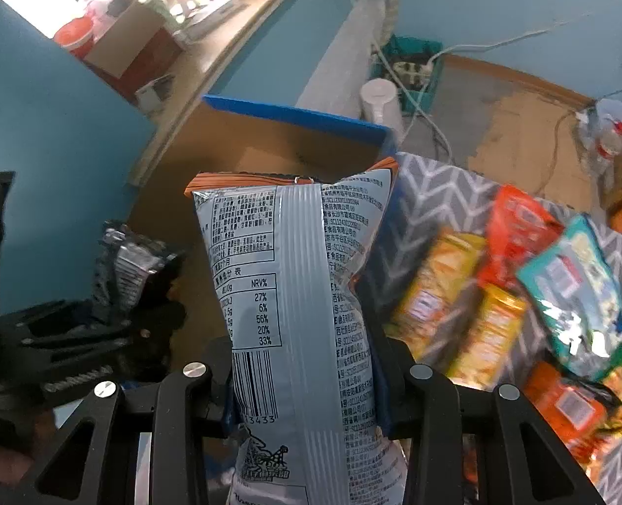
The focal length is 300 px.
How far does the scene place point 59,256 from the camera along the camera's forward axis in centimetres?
35.2

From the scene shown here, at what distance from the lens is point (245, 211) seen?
0.09 metres

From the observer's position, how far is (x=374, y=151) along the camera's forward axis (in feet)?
0.80

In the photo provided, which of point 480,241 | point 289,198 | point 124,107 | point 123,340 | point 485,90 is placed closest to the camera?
point 289,198

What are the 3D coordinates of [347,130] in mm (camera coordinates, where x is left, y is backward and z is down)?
(-30, -232, -99)

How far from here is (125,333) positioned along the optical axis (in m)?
0.14

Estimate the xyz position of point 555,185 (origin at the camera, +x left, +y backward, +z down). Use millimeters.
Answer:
(-907, -834, -233)

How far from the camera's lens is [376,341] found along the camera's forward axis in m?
0.09

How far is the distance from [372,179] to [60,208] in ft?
1.49

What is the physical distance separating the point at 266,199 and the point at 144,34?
0.57m

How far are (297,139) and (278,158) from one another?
80 millimetres

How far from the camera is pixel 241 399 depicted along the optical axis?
7.6cm

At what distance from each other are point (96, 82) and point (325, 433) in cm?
48.5

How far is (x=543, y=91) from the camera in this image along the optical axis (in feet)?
2.96

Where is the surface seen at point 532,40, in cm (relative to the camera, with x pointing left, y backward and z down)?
(-86.7, -71.8, -80.7)

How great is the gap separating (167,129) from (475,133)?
3.538 feet

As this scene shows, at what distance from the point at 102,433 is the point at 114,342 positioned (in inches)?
3.35

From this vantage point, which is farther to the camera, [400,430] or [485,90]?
[485,90]

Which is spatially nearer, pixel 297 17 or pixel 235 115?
pixel 235 115

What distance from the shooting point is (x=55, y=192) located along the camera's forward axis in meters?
0.32

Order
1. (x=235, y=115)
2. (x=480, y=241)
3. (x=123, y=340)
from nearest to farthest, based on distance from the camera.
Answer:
(x=123, y=340)
(x=480, y=241)
(x=235, y=115)

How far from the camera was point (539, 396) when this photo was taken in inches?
7.02

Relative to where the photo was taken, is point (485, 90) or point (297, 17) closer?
point (297, 17)
